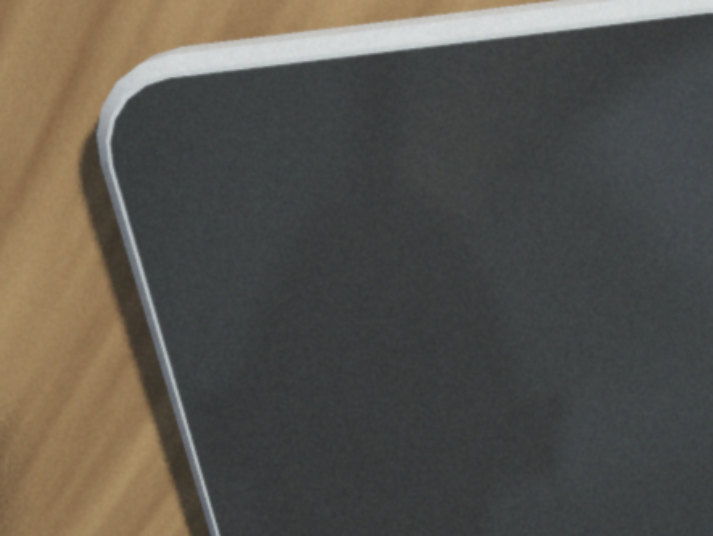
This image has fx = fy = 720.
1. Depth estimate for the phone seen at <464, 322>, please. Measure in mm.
Roughly 89 millimeters from the viewpoint.
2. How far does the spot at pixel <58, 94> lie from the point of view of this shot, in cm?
That's 8.6 centimeters.
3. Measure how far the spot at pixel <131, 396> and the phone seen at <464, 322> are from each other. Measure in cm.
Looks like 5.0 centimeters.
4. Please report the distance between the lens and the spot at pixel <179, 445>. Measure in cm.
Around 10.9 centimeters.
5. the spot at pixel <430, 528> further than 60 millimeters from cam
Yes
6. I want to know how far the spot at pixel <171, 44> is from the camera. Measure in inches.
Maybe 3.3 inches.
